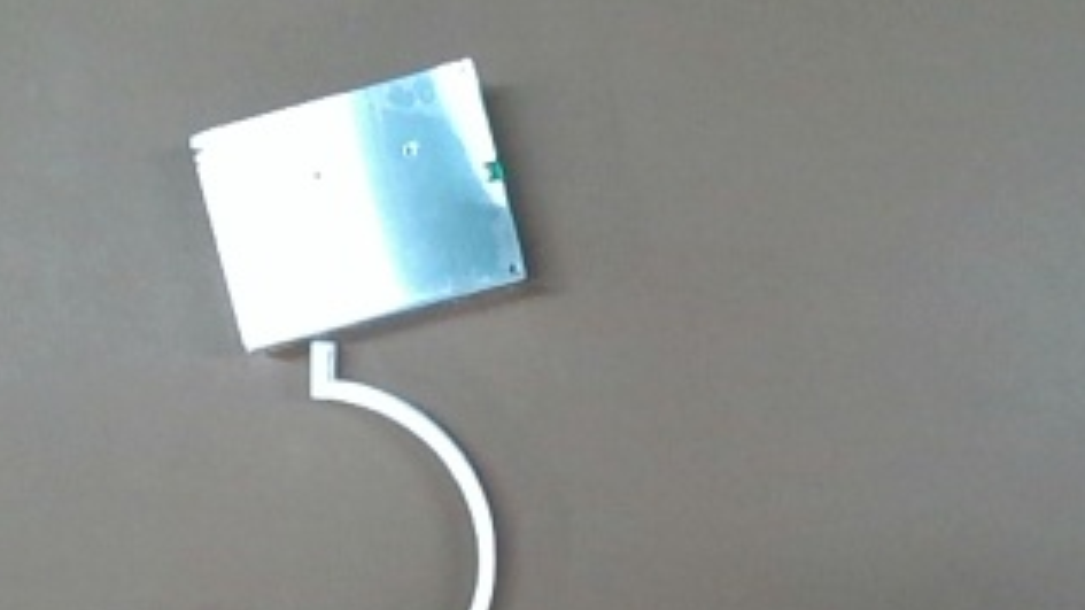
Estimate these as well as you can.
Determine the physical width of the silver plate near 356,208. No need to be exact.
13cm
